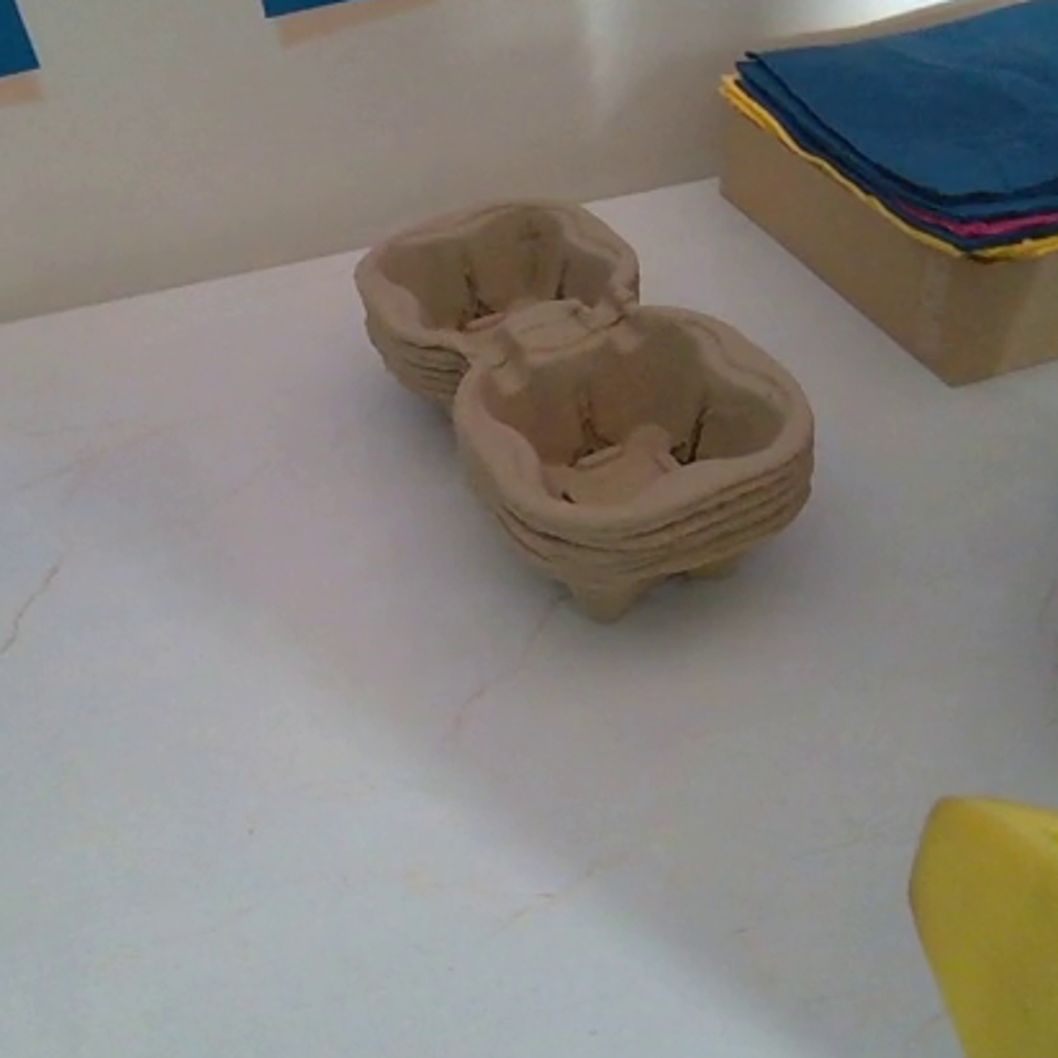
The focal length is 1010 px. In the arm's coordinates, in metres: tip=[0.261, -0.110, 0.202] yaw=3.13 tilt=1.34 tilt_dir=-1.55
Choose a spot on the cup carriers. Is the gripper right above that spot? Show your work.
Cup carriers: at (594, 414)
Going straight down, the gripper lands: below the picture
Offset right in the picture ≈ 0.053 m
Offset up in the picture ≈ 0.255 m
Picture right, in the arm's axes = (cos(yaw), sin(yaw)) = (cos(3.13), sin(3.13)) = (-1.000, 0.012)
Picture up, in the arm's axes = (-sin(yaw), cos(yaw)) = (-0.012, -1.000)
Move = offset right × picture right + offset up × picture up = 0.053 × (-1.000, 0.012) + 0.255 × (-0.012, -1.000) = (-0.056, -0.254) m
New position = tip + move = (0.261, -0.110) + (-0.056, -0.254) = (0.205, -0.364) m
Length of the move = √((-0.056)² + (-0.254)²) = 0.260 m
Lined up (within 0.02 m)? 0.260 ≥ 0.02, so no
